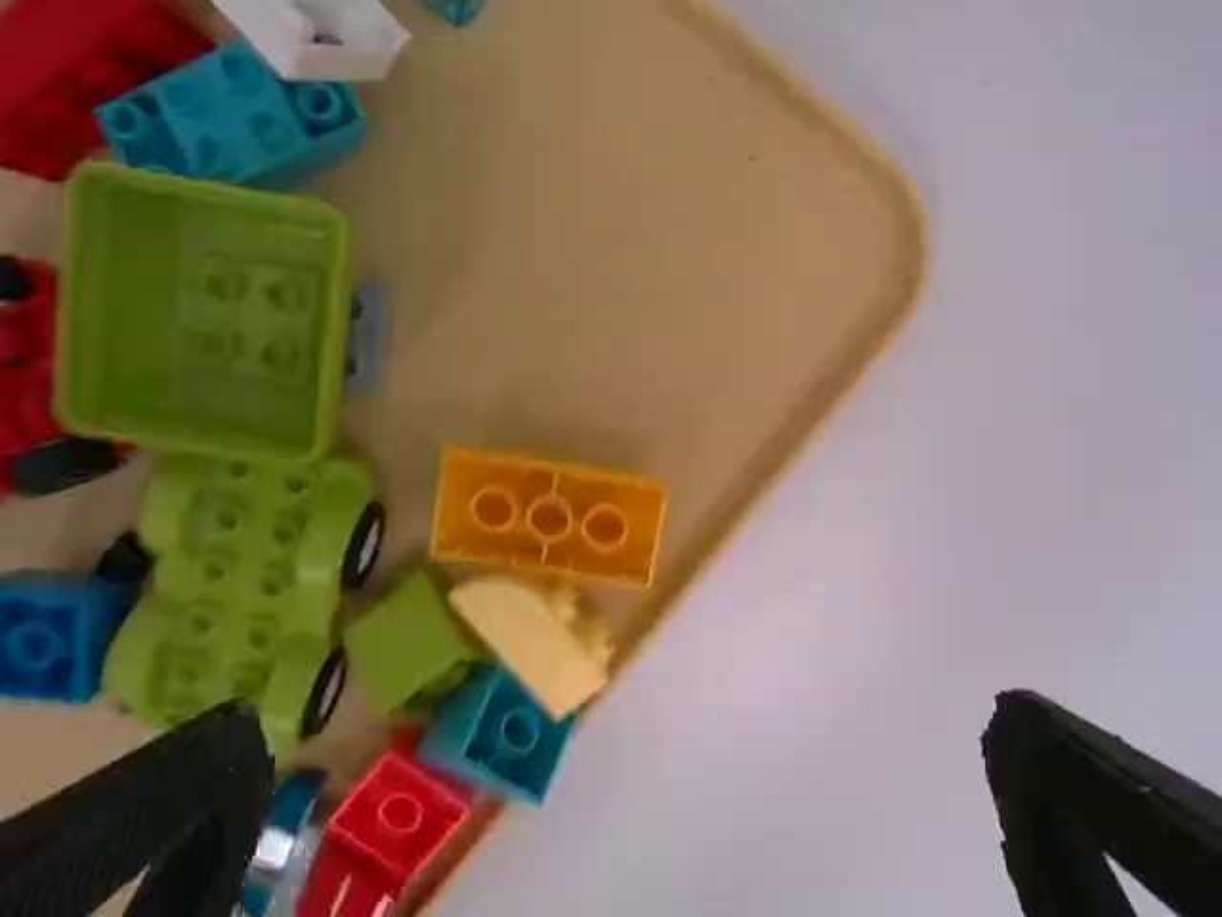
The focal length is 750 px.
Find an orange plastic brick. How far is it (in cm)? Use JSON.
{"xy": [550, 518], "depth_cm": 21.8}
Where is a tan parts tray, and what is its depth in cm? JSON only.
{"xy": [764, 113], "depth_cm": 22.2}
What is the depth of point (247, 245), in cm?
18.5
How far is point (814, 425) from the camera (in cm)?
23.8
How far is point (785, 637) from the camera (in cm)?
25.2
